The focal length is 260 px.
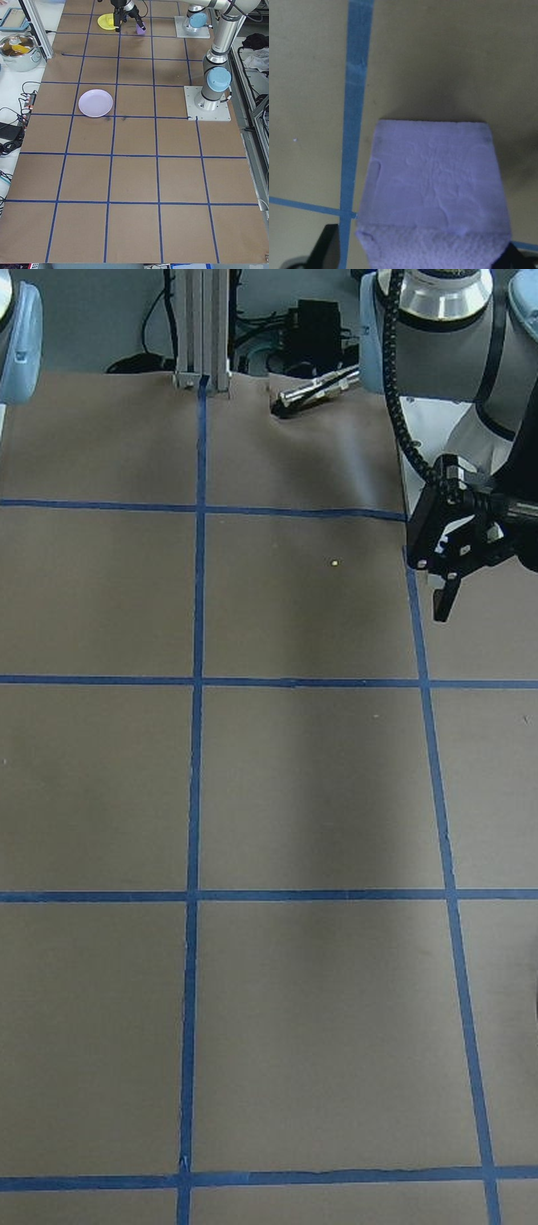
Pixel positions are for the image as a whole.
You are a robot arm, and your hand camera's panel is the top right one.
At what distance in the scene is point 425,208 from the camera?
0.099 m

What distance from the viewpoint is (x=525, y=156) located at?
5.96 inches

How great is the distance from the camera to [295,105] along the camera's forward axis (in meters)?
0.139

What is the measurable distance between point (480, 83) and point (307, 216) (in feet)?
0.601

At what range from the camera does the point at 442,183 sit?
108mm

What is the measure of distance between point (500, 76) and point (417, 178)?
0.195 feet

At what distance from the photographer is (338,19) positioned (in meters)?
0.107

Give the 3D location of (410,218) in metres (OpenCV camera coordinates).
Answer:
(0.003, 0.031, 0.096)

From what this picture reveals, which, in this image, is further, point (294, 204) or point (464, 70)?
point (294, 204)

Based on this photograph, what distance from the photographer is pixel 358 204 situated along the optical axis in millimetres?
201

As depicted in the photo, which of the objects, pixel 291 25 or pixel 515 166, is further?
pixel 515 166

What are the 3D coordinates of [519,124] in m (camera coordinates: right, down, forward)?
(0.060, -0.005, 0.137)

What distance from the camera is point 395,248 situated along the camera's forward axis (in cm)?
10.4

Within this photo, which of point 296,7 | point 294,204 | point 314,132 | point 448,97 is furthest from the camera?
point 294,204

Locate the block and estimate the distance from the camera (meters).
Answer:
(432,191), 0.105 meters

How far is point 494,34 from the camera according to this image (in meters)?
0.107

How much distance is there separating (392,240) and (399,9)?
91mm
